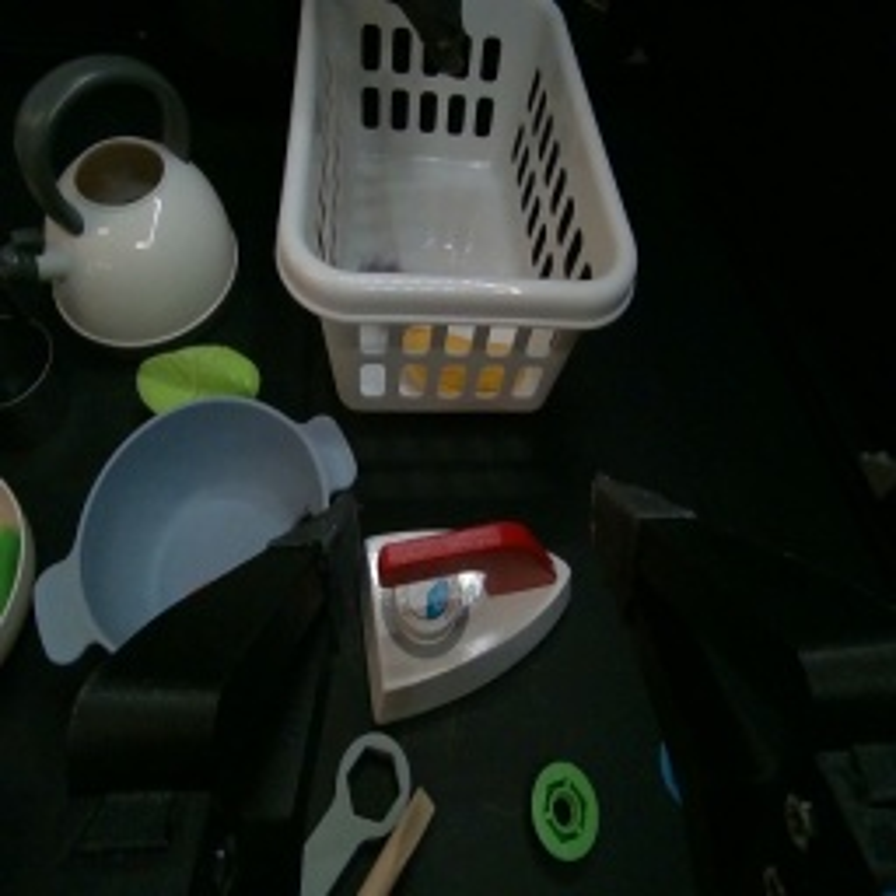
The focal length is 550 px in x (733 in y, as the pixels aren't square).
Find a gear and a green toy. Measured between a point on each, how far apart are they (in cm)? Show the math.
Gear: at (572, 810), depth ~ 26.7 cm
Green toy: at (194, 369), depth ~ 33.5 cm
Gap in the image plane ~ 27.4 cm
Depth gap = 33.5 - 26.7 = 6.8 cm
Total distance = sqrt(gap in the image plane**2 + depth gap**2) = sqrt(27.4**2 + 6.8**2) = 28.2 cm
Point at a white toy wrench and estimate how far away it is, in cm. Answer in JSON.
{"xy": [355, 827], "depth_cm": 25.0}
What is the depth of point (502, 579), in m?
0.289
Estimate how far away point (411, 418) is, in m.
0.371
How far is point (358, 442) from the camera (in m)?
0.356
